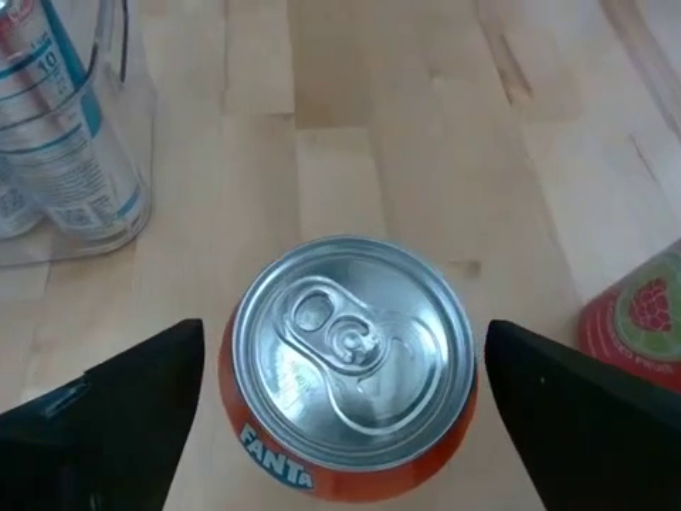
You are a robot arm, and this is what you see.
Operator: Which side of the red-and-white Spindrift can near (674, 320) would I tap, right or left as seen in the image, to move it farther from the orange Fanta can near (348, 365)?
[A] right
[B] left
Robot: B
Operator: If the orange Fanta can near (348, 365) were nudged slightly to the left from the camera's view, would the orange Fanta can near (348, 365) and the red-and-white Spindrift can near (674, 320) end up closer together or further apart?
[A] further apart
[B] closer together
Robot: A
